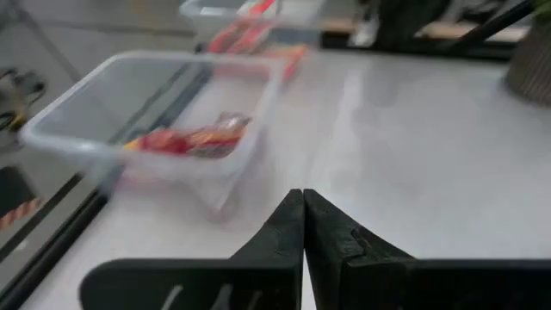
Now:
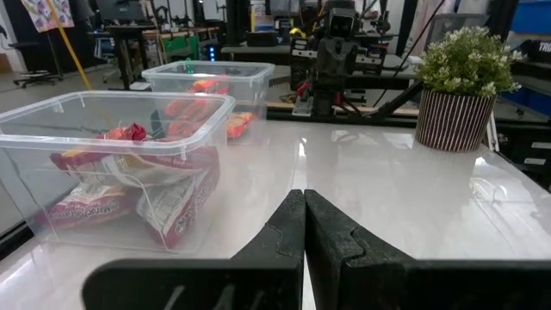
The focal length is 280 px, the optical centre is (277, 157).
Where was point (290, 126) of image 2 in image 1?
[347, 60]
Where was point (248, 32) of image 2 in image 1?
out of view
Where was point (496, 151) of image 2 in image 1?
out of view
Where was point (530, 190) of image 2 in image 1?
out of view
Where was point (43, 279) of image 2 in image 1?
[125, 239]
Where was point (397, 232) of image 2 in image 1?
[449, 222]
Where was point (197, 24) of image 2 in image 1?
out of view
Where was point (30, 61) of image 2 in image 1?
out of view
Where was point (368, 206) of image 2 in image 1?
[423, 183]
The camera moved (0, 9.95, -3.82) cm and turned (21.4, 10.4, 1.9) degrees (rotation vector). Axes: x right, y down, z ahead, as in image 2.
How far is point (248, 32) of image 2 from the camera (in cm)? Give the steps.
In image 1: out of view, so can't triangulate
Depth by eye ≈ 113.2 cm
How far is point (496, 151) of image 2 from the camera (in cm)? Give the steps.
In image 1: out of view, so can't triangulate
Depth by eye ≈ 59.0 cm
